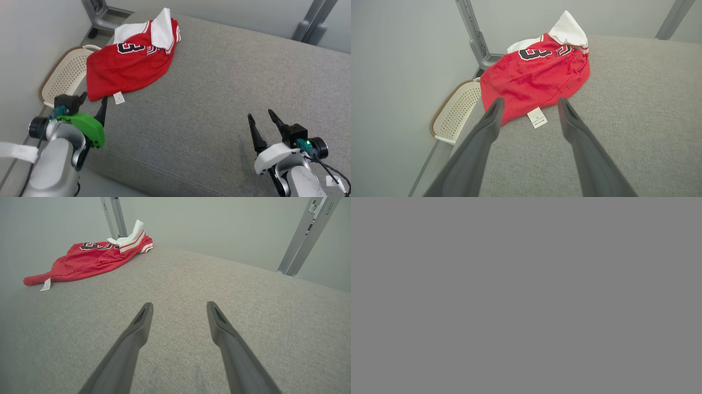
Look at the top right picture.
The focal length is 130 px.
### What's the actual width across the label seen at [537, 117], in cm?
2.6 centimetres

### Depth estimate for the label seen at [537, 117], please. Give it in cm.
24.0 centimetres

